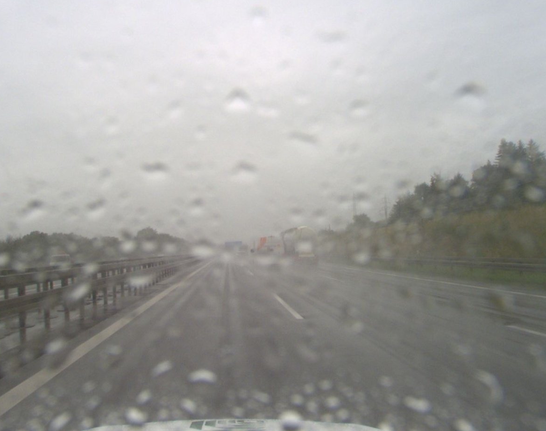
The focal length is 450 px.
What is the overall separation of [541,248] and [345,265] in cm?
2041

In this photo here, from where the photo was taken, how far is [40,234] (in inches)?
2677

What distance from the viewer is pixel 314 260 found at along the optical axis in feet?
147

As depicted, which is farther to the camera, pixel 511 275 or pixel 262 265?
pixel 262 265

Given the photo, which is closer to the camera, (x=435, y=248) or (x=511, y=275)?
(x=511, y=275)

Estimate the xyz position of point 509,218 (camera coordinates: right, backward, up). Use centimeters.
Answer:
(1455, -3043, -34)

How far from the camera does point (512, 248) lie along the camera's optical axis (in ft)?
92.8

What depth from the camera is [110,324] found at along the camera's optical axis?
28.3ft

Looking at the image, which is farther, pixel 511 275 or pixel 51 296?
pixel 511 275

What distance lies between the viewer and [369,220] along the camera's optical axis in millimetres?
43423

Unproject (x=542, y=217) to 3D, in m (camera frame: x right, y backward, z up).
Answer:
(16.32, -30.13, -0.25)

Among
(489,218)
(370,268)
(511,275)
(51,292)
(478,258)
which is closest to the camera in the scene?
(51,292)

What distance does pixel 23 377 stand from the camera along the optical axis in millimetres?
5156

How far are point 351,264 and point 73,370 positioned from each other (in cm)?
3897

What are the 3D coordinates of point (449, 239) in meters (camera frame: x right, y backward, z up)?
(13.33, -36.90, -2.01)

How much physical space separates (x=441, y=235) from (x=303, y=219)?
12578 millimetres

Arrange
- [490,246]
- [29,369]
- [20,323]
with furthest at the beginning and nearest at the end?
1. [490,246]
2. [20,323]
3. [29,369]

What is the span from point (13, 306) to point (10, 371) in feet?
9.43

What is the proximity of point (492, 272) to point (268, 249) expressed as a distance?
46.5ft

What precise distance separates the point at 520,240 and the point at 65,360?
28655 mm

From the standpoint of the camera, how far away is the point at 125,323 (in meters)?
9.27

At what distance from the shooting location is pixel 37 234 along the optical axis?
223 ft

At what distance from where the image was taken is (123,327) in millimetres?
8809
